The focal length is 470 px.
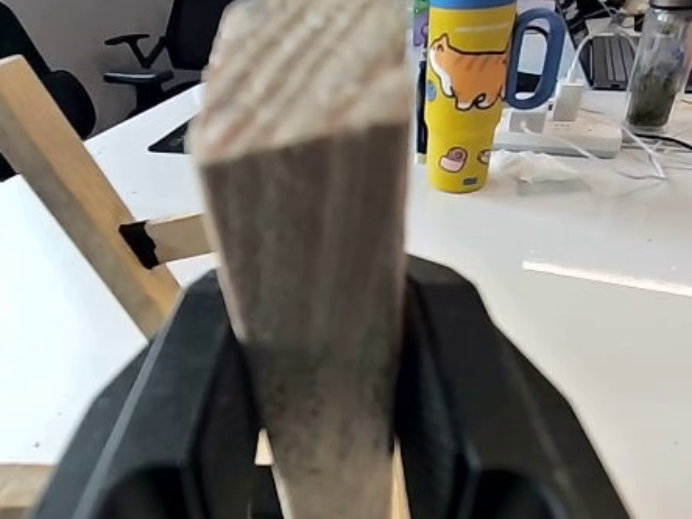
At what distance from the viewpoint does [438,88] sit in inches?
19.92

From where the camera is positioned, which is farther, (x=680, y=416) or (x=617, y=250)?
(x=617, y=250)

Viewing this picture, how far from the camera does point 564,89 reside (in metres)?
0.633

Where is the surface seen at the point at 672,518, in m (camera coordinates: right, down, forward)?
(0.171, 0.136, 0.262)

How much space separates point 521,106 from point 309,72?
53.0 centimetres

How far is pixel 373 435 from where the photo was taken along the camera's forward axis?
2.98 inches

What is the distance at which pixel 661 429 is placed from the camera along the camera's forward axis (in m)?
0.306

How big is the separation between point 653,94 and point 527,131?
0.181 metres

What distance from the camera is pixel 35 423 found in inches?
12.85

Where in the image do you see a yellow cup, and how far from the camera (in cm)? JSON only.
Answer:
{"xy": [473, 89], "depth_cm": 49.0}

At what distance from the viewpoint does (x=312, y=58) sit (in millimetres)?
63

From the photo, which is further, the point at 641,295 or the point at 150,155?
the point at 150,155

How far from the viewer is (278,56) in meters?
0.064

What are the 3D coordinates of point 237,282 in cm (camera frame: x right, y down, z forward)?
(-1.4, 0.3, 6.1)

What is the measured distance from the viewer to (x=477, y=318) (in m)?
0.067

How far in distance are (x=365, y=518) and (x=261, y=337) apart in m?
0.047

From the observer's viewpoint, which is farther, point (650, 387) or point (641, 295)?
point (641, 295)
